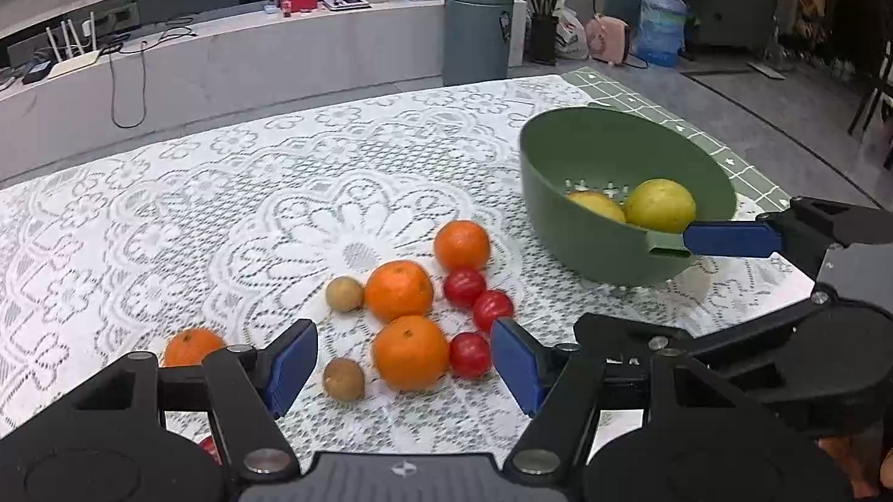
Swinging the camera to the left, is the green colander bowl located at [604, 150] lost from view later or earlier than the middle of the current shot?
Earlier

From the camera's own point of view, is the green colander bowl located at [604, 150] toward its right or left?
Right

